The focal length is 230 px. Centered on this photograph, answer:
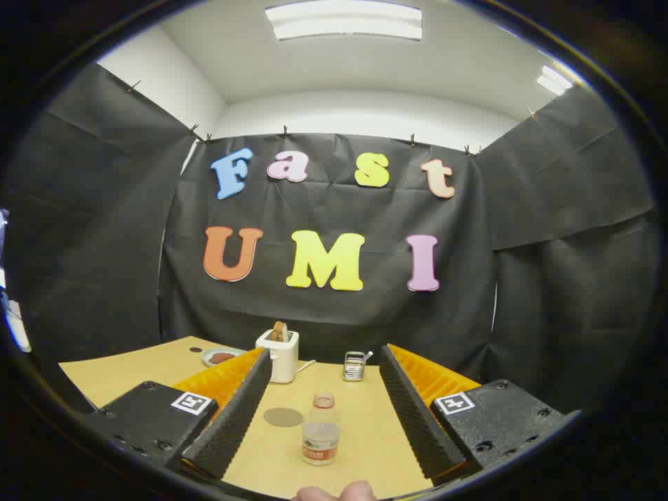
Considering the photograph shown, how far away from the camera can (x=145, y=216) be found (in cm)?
95.2

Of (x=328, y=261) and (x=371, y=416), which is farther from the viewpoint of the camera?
(x=328, y=261)

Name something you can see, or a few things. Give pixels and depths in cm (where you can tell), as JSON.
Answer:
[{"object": "small clear bottle", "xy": [321, 431]}, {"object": "round grey coaster", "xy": [283, 417], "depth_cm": 39.5}, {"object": "wooden table", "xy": [361, 445]}, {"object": "ribbed glass cup", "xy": [353, 366]}, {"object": "small plate", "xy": [220, 357]}, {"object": "white toaster", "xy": [280, 355], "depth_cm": 59.7}]

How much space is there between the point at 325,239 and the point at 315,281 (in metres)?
0.238

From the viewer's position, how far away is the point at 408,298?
973mm

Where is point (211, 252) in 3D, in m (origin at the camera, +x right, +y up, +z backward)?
(-0.634, -0.005, -1.069)

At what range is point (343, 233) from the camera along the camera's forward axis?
43.02 inches

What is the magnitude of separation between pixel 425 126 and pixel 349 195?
1.256 m

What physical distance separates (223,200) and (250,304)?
0.709m

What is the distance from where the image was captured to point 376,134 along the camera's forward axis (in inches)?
53.15

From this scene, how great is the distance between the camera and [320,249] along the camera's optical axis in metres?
1.062

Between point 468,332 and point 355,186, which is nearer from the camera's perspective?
point 468,332

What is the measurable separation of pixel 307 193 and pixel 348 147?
0.458 m

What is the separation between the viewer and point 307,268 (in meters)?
1.033

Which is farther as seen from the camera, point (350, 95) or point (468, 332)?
point (350, 95)

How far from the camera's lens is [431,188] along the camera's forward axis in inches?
45.55

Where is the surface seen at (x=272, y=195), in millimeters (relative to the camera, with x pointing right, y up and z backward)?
(-332, 348, -1178)

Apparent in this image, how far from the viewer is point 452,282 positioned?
994 millimetres
